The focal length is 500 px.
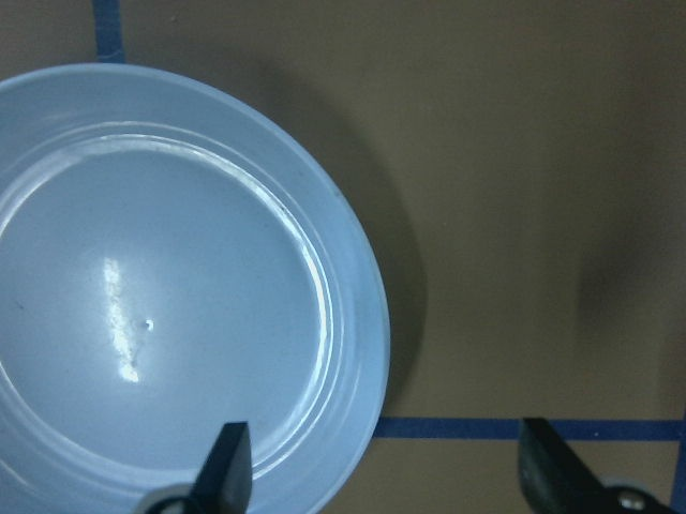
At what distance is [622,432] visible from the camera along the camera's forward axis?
0.624 ft

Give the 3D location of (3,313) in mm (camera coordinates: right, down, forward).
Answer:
(-136, 22, 198)

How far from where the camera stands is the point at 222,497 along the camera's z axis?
0.115m

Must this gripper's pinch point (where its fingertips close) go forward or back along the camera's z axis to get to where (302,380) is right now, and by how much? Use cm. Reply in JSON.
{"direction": "forward", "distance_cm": 3.5}

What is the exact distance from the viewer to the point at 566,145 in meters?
0.171

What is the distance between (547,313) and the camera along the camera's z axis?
184mm

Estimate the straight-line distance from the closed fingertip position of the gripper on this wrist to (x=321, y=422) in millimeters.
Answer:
41

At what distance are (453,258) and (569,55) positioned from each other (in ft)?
0.256

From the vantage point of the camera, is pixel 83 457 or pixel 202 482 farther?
pixel 83 457

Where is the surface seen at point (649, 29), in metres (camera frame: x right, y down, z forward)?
(0.099, -0.074, 0.162)

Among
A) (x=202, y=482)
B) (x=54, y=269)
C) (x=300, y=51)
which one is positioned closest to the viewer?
(x=202, y=482)

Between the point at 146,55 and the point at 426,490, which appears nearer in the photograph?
the point at 146,55

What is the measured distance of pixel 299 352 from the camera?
0.633ft

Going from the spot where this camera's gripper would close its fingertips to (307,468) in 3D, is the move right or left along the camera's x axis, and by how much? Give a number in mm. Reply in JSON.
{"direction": "left", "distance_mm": 27}

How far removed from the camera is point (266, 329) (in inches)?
7.54

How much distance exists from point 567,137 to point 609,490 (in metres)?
0.113

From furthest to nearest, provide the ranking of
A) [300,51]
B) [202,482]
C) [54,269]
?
1. [54,269]
2. [300,51]
3. [202,482]

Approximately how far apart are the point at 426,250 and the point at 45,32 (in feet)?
0.514

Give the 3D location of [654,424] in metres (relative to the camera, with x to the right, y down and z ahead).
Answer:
(0.118, 0.064, 0.189)

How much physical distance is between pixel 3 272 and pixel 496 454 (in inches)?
8.08

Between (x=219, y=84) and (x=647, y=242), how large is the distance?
0.161 metres

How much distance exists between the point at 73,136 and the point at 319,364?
124 mm

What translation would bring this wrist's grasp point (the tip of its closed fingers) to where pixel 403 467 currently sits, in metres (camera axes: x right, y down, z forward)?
(0.012, 0.027, 0.039)

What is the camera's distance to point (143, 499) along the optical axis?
0.647 ft

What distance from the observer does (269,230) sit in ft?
0.603

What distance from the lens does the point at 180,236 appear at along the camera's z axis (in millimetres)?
186

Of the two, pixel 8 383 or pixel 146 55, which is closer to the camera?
pixel 146 55
